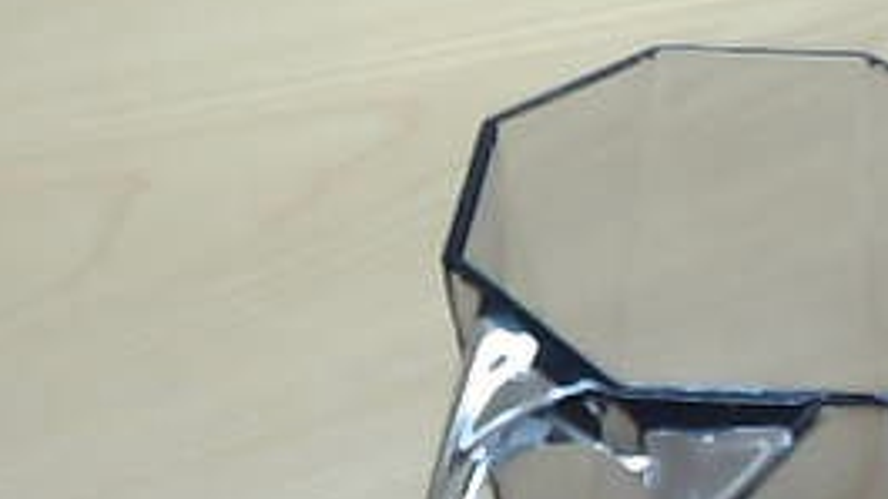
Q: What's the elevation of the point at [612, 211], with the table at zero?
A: It's 3.2 inches up.
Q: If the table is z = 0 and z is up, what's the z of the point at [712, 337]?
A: Its height is 2.1 inches.
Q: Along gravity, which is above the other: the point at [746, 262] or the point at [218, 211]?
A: The point at [746, 262] is higher.
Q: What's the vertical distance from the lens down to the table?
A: The camera is at 8.5 inches.
